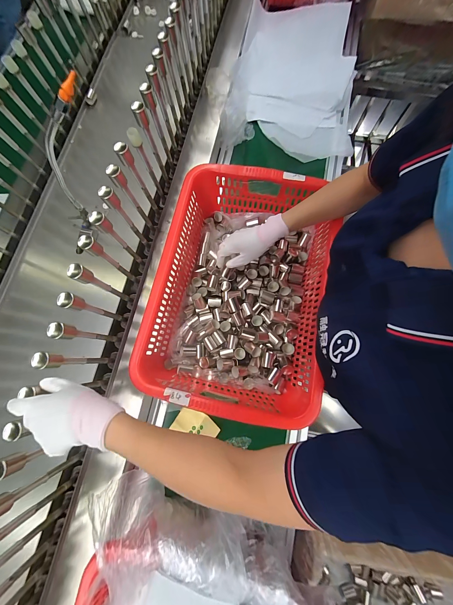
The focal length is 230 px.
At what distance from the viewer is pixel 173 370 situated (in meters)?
0.538

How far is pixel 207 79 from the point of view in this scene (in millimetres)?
707

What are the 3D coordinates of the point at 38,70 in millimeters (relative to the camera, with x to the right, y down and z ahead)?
(-493, -609, 610)

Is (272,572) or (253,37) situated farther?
(253,37)

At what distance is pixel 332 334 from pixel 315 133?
0.766 metres

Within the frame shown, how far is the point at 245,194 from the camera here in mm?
589

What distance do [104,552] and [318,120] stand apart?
3.858 feet

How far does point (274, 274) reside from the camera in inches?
23.76

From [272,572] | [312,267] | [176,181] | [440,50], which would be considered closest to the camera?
[272,572]

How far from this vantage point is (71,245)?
0.791 metres

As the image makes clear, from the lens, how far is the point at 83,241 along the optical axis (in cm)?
39.8

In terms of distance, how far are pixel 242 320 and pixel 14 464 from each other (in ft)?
1.490

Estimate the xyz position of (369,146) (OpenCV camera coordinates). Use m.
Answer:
(0.993, -1.083, 1.611)

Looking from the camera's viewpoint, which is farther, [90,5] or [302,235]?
[90,5]

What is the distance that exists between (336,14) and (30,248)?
4.293 feet

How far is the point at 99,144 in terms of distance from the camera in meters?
0.838

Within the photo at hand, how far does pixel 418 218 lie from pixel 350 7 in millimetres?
1162

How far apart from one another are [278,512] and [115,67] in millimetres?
1382

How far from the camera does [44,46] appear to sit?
2.026 feet

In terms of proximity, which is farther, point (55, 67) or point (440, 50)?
point (440, 50)

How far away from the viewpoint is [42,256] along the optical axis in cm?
73.7

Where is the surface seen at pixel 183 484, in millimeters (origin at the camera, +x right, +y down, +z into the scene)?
(-51, 217, 278)

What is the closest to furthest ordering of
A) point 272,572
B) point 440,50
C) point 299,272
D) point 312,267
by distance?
point 272,572, point 312,267, point 299,272, point 440,50
